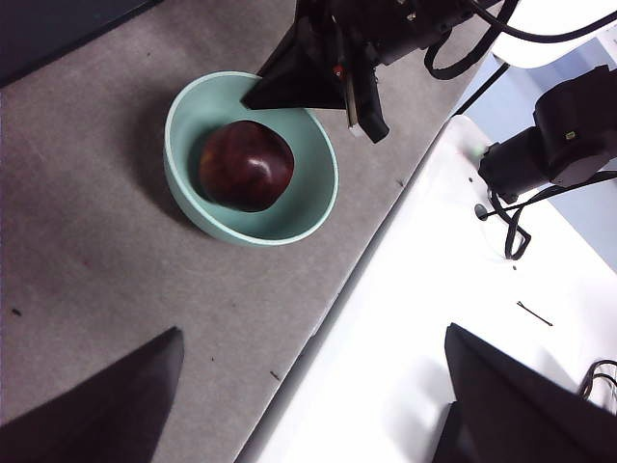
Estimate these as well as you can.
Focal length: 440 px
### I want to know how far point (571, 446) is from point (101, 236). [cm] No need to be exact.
About 27 centimetres.

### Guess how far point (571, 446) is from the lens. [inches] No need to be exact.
About 3 inches.

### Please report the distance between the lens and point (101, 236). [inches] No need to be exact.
About 11 inches.

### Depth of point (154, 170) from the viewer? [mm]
About 301 millimetres.

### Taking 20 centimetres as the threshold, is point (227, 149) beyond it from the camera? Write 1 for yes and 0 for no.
1

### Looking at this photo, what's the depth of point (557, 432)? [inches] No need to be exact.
About 3 inches.

